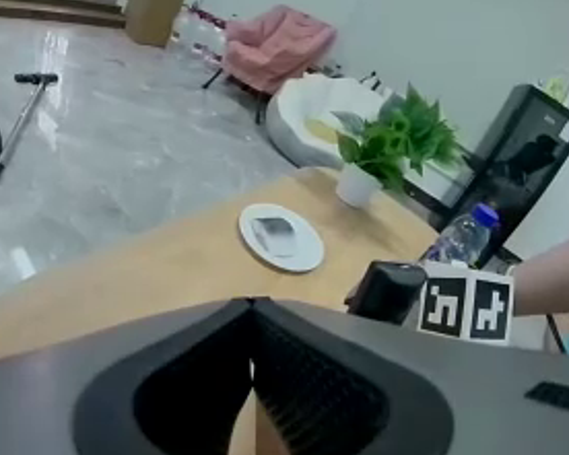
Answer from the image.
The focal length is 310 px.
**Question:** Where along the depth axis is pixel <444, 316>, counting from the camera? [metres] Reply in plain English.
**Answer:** The range from the camera to pixel <444, 316> is 0.281 metres.

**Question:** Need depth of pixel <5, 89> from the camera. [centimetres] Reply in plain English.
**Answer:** The range from the camera to pixel <5, 89> is 109.0 centimetres.

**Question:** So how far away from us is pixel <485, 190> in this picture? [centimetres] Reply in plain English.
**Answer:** Pixel <485, 190> appears at a camera distance of 163.7 centimetres.

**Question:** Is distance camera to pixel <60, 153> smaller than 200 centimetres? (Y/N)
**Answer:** Y

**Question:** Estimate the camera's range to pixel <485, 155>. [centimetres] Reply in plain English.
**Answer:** From the lens, pixel <485, 155> is about 161.5 centimetres away.

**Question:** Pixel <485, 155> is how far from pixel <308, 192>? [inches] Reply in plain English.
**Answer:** The 3D distance between pixel <308, 192> and pixel <485, 155> comes to 57.3 inches.

